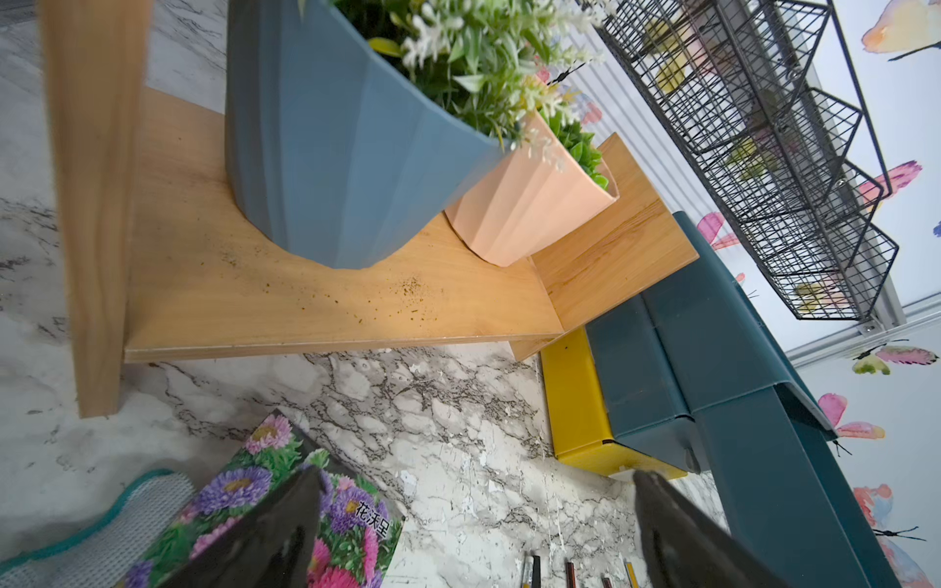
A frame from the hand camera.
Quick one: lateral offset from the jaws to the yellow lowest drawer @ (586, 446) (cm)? Roughly 11.7cm right.
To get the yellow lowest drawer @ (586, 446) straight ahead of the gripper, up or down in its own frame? Shift down.
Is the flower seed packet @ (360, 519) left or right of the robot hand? For the flower seed packet @ (360, 519), it's left.
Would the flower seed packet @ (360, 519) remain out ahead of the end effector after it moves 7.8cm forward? no
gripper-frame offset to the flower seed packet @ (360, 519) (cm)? Shift 7.0cm left, 11.6cm down and 6.2cm forward.
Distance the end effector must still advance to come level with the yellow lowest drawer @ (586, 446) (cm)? The yellow lowest drawer @ (586, 446): 18.2cm.
